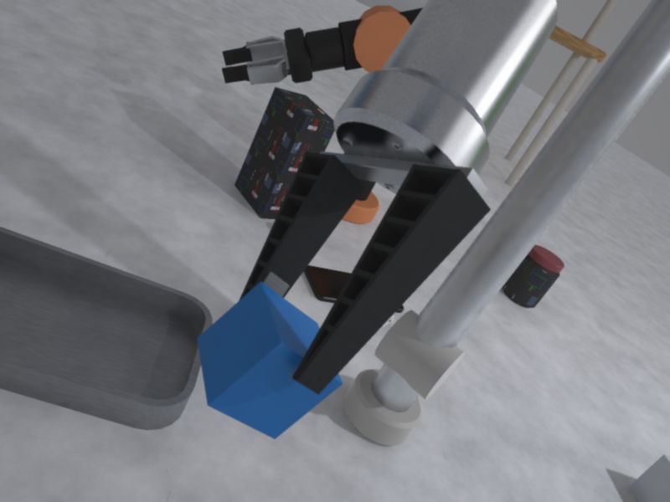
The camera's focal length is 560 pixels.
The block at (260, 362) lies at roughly 212 mm from the camera.
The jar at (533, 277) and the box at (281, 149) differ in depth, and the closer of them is the box.
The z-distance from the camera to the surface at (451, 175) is 213 mm.
